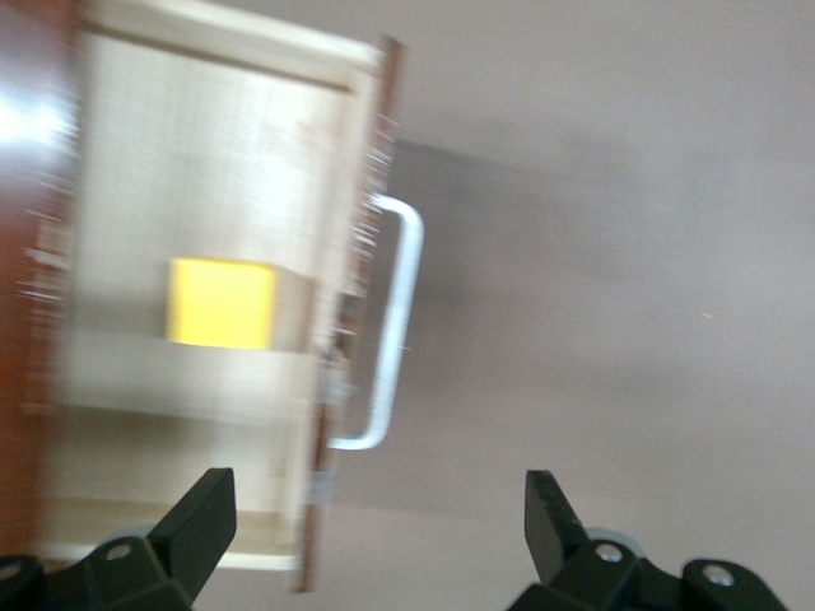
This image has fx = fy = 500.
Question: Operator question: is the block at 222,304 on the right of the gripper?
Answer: no

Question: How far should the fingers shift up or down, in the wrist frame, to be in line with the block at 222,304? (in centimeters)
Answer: up: 5.5 cm

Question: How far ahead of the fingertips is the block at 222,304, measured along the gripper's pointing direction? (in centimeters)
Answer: 12.5 cm

